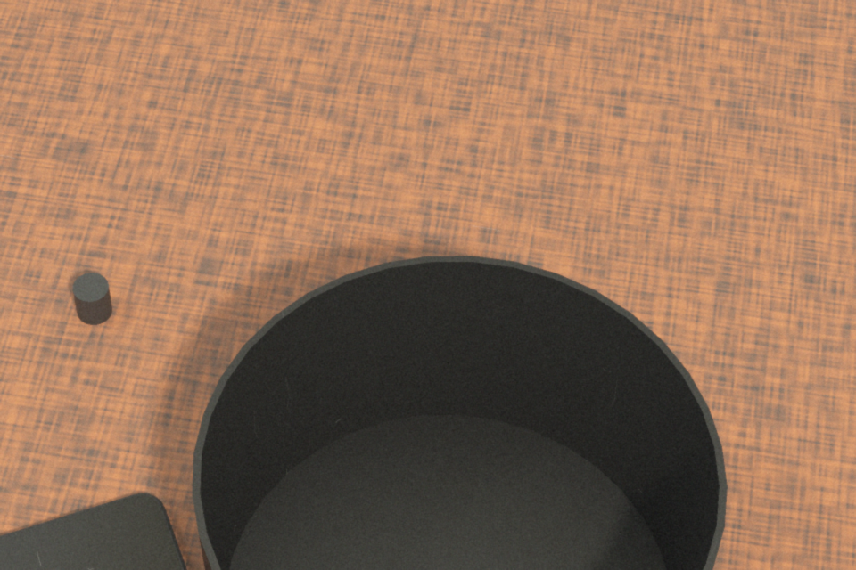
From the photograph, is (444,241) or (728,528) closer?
(728,528)

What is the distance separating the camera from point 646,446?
2.859ft

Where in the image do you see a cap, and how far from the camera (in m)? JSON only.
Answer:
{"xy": [92, 298], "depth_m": 0.945}

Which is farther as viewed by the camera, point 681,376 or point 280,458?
point 280,458

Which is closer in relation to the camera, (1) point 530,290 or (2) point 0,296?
(1) point 530,290

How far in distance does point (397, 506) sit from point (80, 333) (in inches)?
6.70

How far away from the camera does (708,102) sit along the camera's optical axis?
104.8 centimetres

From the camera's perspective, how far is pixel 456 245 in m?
0.992

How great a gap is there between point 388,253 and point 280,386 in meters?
0.147

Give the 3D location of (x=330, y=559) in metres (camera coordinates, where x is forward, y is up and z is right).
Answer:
(0.888, -0.116, -0.041)

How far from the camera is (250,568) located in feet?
2.903

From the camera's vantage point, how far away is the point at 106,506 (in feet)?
2.938

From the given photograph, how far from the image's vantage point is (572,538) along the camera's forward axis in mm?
898

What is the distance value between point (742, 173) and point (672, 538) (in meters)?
0.224

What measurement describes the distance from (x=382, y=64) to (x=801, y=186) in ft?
0.709

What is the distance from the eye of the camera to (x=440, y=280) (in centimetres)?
85.3

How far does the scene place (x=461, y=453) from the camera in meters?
0.920

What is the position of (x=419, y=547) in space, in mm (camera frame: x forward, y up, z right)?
(893, -111, -4)
